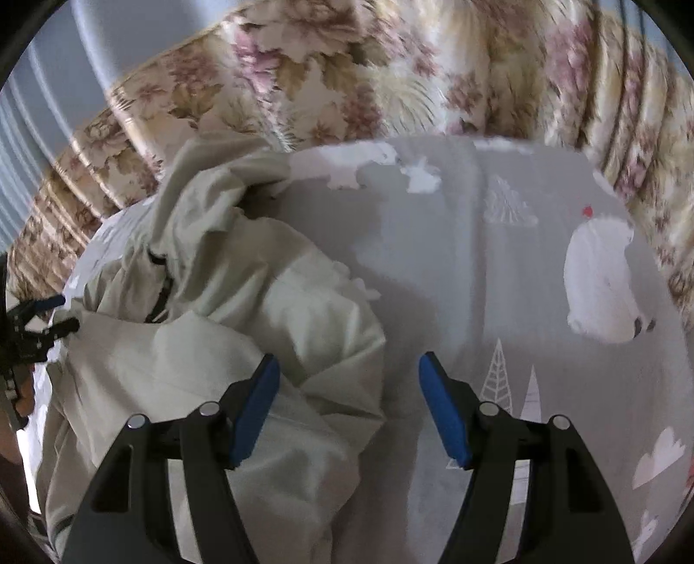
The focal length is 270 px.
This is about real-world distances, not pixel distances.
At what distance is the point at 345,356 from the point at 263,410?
0.048 m

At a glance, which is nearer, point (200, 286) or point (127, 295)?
point (200, 286)

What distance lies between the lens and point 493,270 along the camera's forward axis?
0.165m

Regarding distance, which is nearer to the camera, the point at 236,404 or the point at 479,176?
the point at 236,404

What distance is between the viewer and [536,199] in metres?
0.194

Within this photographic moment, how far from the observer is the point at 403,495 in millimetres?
101

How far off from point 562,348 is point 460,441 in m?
0.114

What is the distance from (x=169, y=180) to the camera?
199mm

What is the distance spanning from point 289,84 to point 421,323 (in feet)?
1.155

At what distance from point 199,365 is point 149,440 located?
2.60 inches

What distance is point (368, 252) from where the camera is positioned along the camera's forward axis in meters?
0.198

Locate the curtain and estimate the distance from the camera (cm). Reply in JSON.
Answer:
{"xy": [391, 65], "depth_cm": 28.0}

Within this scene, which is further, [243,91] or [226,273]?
[243,91]

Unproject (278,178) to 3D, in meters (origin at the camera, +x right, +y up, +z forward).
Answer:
(-0.061, 0.092, 0.221)

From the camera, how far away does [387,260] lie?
0.622 feet

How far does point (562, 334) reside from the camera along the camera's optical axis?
0.415ft

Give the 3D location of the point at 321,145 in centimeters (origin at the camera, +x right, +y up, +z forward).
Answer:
(-4.1, 21.8, 38.8)

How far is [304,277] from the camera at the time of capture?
16.2 cm
